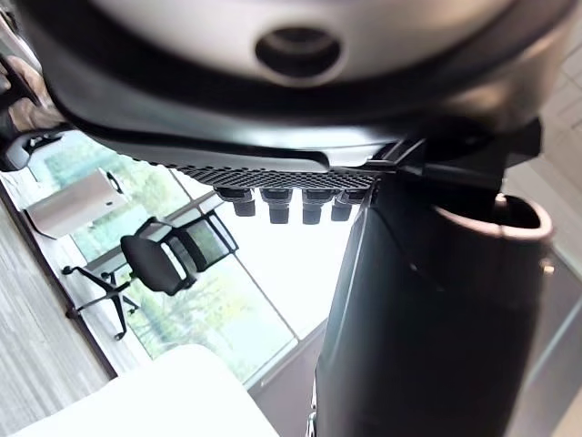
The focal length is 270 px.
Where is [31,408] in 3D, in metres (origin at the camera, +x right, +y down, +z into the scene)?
(-0.949, 0.608, 0.907)

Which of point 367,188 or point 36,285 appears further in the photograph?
point 36,285

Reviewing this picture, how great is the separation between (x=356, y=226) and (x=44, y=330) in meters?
1.723

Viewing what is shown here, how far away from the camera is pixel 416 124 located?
0.048 metres

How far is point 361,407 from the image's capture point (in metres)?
0.061

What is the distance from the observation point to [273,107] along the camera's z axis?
0.046 meters

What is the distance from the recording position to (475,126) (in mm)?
48

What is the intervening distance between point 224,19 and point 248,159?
2.9 cm

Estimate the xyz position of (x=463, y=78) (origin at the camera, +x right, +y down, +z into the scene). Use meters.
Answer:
(0.024, -0.024, 0.041)

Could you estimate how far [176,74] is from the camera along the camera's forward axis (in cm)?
4.2

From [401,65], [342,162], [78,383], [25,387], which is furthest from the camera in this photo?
[78,383]

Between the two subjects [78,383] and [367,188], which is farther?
[78,383]

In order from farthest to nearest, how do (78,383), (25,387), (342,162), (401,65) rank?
(78,383) > (25,387) > (342,162) > (401,65)

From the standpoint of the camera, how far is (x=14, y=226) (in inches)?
60.48

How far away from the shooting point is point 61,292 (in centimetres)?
150.5

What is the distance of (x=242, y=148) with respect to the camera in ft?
0.191

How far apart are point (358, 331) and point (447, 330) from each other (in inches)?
0.72

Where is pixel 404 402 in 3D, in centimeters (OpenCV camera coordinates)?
(2.1, 3.5, 5.6)

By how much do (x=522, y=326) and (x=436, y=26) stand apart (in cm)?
5.3

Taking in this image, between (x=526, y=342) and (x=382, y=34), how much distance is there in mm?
59

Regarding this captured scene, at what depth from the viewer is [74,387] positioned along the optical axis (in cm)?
114.3

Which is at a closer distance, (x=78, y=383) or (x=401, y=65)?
(x=401, y=65)

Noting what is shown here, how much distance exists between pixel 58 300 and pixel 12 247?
373 mm
